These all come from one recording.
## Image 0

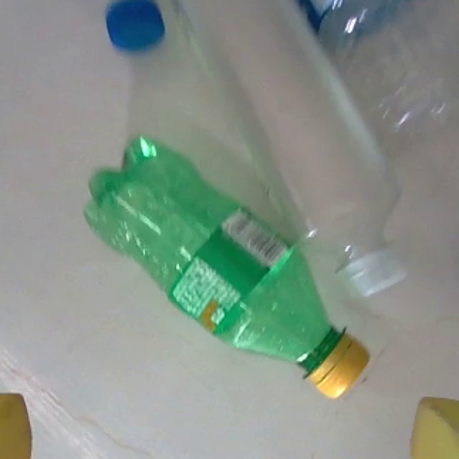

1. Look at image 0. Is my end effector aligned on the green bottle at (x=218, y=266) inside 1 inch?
No
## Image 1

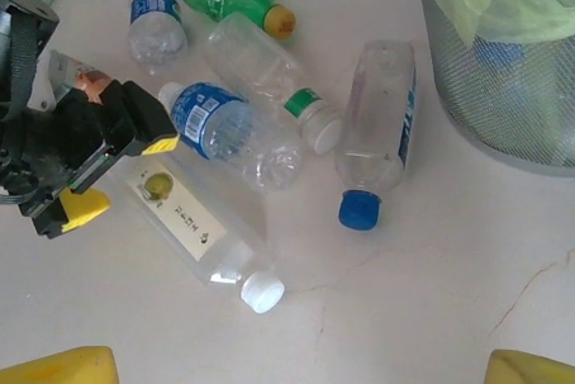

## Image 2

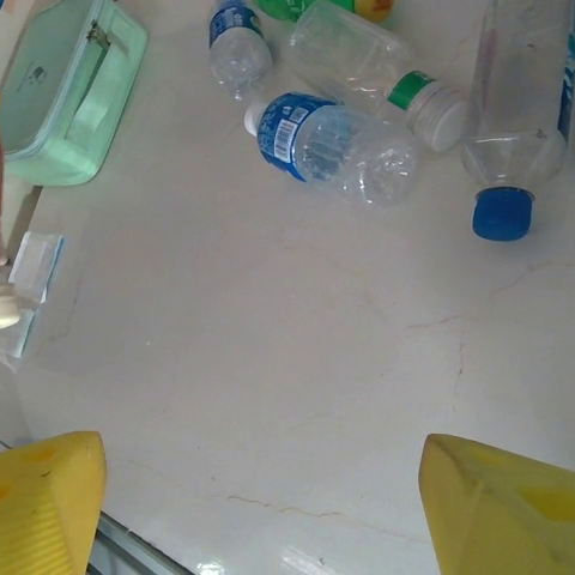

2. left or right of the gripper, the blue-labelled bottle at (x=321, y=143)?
Right
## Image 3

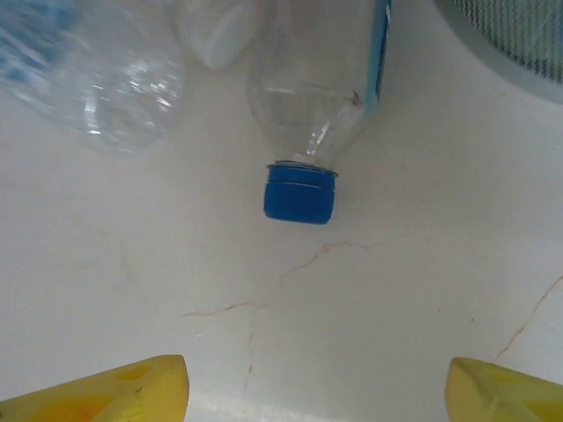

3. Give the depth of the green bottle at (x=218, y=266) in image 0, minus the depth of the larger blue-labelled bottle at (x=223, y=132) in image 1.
-7.4 inches
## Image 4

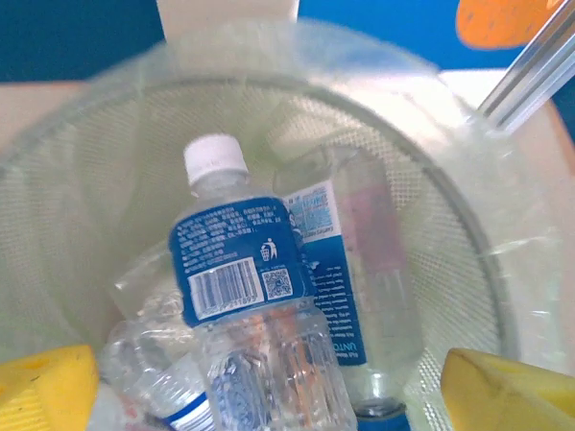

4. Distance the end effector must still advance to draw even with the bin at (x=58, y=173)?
Approx. 4.7 inches
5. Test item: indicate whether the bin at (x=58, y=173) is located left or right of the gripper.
Left
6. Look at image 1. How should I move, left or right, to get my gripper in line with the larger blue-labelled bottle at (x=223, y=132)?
Left
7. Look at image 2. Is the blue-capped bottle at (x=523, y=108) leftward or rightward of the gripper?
Right
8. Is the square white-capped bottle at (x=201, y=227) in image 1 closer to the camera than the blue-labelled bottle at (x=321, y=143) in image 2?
No
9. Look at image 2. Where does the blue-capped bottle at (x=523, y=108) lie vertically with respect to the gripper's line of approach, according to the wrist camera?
Up by 1.7 inches
